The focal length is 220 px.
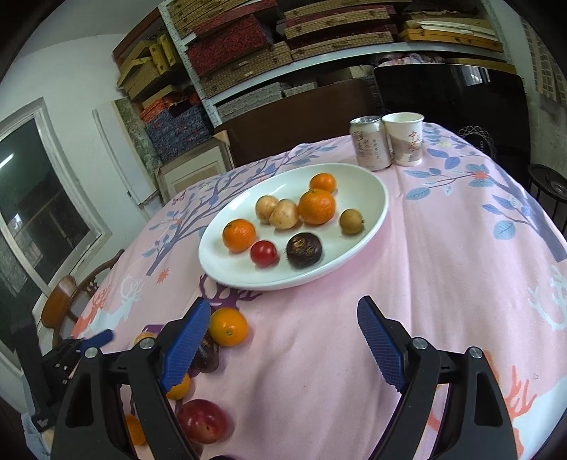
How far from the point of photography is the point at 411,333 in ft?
0.45

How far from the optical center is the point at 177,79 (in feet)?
3.74

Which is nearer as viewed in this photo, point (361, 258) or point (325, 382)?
point (325, 382)

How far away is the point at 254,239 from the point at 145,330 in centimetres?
20.8

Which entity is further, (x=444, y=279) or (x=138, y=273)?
(x=138, y=273)

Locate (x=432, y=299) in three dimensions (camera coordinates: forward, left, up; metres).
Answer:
(0.147, -0.122, -0.048)

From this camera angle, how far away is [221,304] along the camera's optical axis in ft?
0.78

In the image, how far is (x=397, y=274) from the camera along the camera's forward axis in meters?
0.18

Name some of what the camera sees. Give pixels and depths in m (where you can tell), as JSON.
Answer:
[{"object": "white oval ceramic plate", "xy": [375, 212]}, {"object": "white paper cup", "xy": [406, 140], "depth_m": 0.283}, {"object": "pale drink can", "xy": [370, 143], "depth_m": 0.312}]

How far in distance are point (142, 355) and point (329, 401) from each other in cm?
12.8

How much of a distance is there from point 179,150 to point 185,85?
617 millimetres

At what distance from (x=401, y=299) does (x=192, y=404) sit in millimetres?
190

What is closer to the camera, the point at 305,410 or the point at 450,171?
the point at 305,410

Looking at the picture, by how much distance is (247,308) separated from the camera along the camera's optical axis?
0.721 feet

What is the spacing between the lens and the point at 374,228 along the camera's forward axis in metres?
0.19

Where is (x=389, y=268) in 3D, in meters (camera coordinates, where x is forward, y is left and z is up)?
(0.191, -0.100, -0.026)

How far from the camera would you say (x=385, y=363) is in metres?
0.07

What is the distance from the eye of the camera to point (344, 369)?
0.14 meters
